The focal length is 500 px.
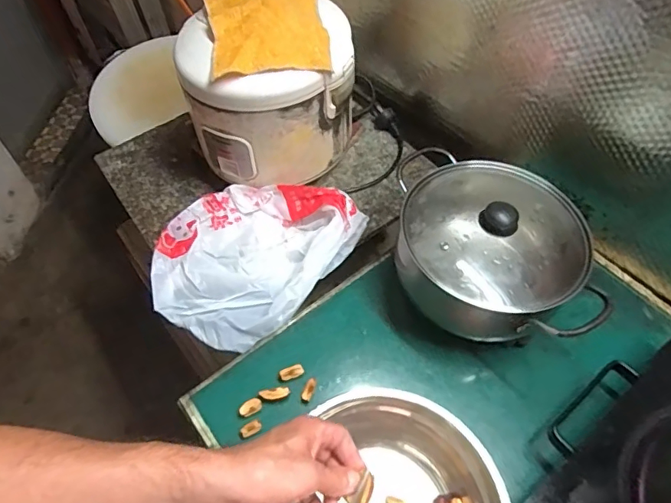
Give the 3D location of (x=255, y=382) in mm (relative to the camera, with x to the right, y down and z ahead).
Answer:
(-101, 163, 624)

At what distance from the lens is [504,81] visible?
73.2cm

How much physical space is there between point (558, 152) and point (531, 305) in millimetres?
288

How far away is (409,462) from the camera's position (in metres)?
0.573

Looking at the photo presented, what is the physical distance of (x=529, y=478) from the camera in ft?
1.927

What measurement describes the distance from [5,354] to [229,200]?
126.0cm

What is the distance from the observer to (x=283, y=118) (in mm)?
681

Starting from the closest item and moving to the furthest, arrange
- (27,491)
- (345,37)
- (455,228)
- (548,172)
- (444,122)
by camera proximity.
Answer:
1. (27,491)
2. (455,228)
3. (345,37)
4. (548,172)
5. (444,122)

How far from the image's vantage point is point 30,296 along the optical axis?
1.699 m

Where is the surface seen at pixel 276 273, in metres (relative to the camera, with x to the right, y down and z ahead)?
(-0.087, 0.032, 0.723)

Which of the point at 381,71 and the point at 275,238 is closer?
the point at 275,238

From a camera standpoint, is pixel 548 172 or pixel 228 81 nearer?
pixel 228 81

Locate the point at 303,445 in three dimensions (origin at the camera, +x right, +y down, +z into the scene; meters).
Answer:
(-0.027, 0.159, 0.416)

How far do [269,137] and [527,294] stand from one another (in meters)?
0.402

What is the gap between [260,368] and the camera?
0.637 meters

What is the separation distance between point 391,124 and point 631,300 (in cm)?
47.2

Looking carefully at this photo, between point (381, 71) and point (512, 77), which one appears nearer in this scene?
point (512, 77)

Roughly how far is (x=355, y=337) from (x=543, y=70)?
434mm

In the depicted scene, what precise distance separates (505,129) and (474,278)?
32.8 centimetres

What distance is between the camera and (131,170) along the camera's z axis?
0.875m

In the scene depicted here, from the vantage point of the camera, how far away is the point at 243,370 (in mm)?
639

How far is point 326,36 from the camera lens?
2.193ft

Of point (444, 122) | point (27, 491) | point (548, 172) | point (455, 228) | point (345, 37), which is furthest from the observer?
point (444, 122)
